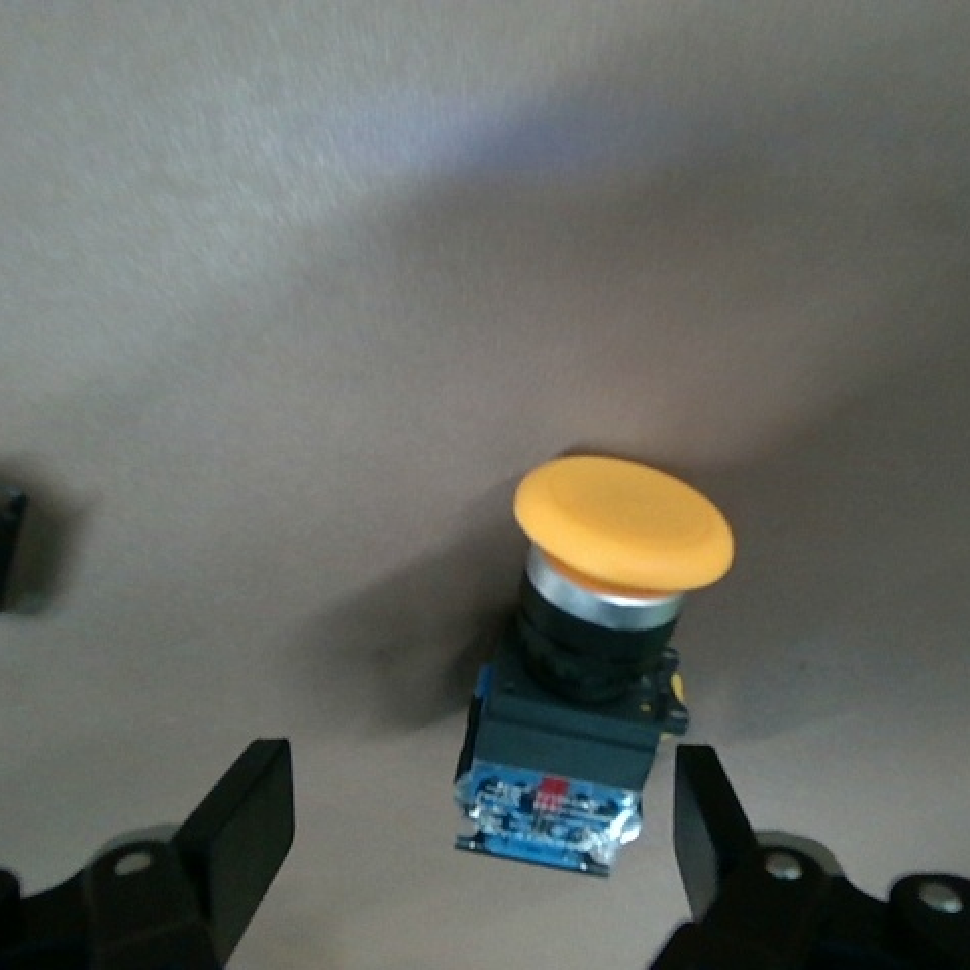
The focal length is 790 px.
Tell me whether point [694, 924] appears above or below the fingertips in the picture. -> Below
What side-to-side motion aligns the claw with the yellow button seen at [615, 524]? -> Right 2.3 cm
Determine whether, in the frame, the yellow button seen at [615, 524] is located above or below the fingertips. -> Above
